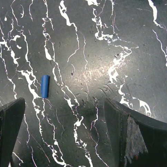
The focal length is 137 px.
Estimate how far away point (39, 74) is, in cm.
26.3
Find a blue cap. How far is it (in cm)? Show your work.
Position in the image: (45, 86)
Edges: (44, 98), (45, 75)
Apparent span = sqrt((45 - 44)^2 + (98 - 75)^2) = 23 px
Real span: about 4.2 cm
Depth = focal length * real span / apparent span = 137 * 4.2 / 23 = 25.0 cm
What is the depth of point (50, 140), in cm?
25.5
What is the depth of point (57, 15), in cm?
25.9
